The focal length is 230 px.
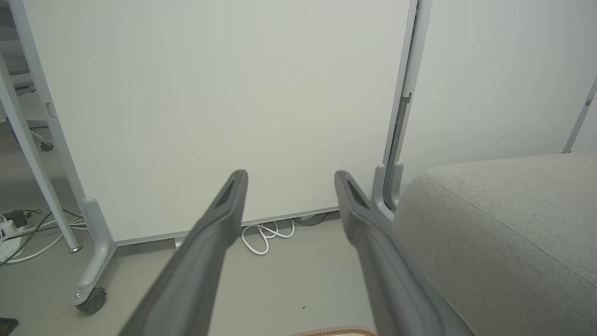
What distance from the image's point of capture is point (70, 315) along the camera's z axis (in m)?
0.56

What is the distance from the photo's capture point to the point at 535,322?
1.054 feet

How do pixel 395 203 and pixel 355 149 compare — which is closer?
pixel 355 149

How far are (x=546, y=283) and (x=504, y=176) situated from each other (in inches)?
10.63

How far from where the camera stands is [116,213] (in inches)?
26.50

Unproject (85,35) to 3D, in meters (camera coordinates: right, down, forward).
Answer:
(-0.489, -0.289, 0.492)

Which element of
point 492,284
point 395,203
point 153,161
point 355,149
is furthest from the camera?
point 395,203

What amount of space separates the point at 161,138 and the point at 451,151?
1073 mm

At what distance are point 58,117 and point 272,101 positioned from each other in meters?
0.55

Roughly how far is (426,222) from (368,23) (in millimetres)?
574

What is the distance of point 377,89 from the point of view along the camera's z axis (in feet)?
2.45

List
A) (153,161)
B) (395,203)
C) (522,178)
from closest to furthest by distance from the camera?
(522,178), (153,161), (395,203)

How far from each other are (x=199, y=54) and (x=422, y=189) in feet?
2.20

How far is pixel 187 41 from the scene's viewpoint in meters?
0.56

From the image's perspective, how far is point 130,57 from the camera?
53.4 cm

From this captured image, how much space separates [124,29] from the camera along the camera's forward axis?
0.51 metres

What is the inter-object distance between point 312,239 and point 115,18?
0.85 m

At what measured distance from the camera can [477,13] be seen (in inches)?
28.48

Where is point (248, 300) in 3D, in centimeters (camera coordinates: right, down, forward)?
(-13.8, 38.8, 62.5)

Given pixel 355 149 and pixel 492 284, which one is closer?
pixel 492 284

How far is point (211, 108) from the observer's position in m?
0.63

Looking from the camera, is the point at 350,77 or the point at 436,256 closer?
the point at 436,256

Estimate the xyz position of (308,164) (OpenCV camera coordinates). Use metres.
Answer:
(0.034, 0.014, 0.788)
